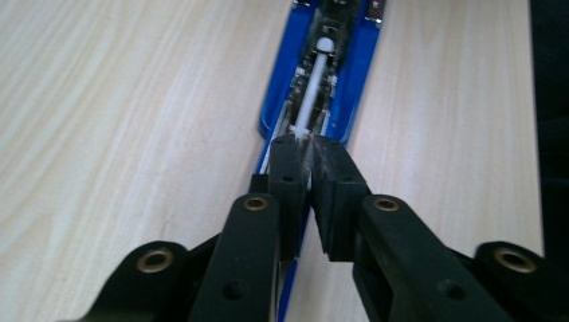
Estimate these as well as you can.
The estimated depth of the white plastic pusher rod near 312,86 from the camera is 13.4 centimetres.
Of the two, the point at 341,48 and the point at 545,74, the one nearest the camera is the point at 341,48.
When the point at 466,110 and the point at 320,293 are compared by camera distance, the farther is the point at 466,110.
The actual distance between the point at 483,239 and the white plastic pusher rod near 312,86 is close to 11.2 centimetres.
